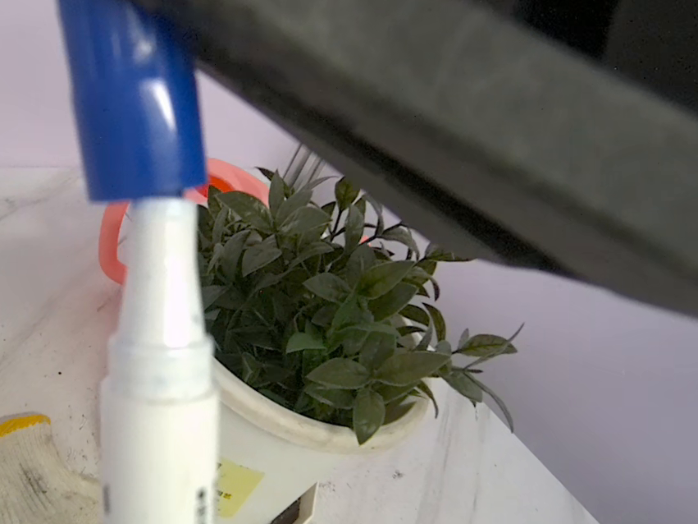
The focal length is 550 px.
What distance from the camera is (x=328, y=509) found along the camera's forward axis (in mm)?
407

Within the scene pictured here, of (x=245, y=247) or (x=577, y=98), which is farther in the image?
(x=245, y=247)

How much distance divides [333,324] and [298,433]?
4.7cm

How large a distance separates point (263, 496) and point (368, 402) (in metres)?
0.096

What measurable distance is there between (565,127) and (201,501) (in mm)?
45

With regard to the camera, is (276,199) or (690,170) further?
(276,199)

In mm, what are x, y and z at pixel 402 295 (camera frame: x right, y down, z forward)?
(20, 15, 269)

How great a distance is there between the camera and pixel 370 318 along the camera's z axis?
0.255 metres

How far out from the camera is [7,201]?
17.34 inches

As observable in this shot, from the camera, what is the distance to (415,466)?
1.643 feet

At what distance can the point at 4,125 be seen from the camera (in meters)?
0.451

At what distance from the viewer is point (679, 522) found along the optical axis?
0.623 meters

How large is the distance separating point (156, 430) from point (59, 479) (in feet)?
0.951

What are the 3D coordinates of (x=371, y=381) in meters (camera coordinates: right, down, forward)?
(0.007, 0.046, 0.240)

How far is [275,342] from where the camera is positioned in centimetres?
26.7

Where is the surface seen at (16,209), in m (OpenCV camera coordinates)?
(-0.288, -0.048, 0.439)

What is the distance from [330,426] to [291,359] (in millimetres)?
36

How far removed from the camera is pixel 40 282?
15.56 inches

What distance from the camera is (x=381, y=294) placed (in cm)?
25.1
